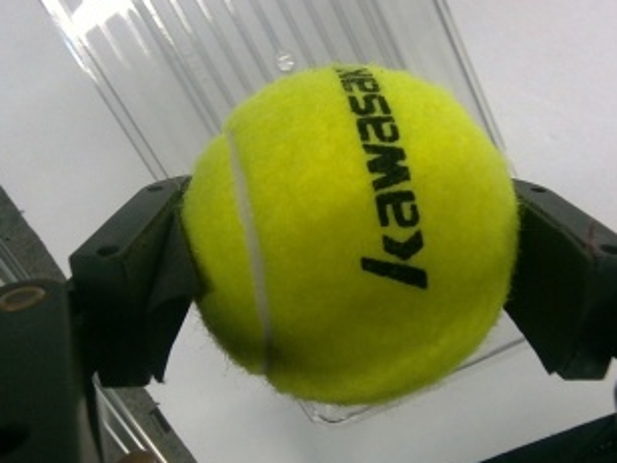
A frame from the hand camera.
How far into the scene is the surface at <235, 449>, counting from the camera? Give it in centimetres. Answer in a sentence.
The range from the camera to the surface at <235, 449> is 25.7 cm.
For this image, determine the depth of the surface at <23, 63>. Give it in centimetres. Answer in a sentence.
The camera sees the surface at <23, 63> at a depth of 19.6 cm.
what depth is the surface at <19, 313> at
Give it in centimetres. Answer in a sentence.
Along the camera's viewing axis, the surface at <19, 313> is 6.9 cm out.
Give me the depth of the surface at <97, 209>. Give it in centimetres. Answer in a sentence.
In camera coordinates, the surface at <97, 209> has a depth of 21.5 cm.
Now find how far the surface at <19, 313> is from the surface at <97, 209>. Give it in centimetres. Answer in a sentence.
The segment joining the surface at <97, 209> and the surface at <19, 313> has a length of 15.9 cm.
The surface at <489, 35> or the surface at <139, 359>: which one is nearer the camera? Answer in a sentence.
The surface at <489, 35> and the surface at <139, 359> differ in depth, and the closer of them is the surface at <139, 359>.
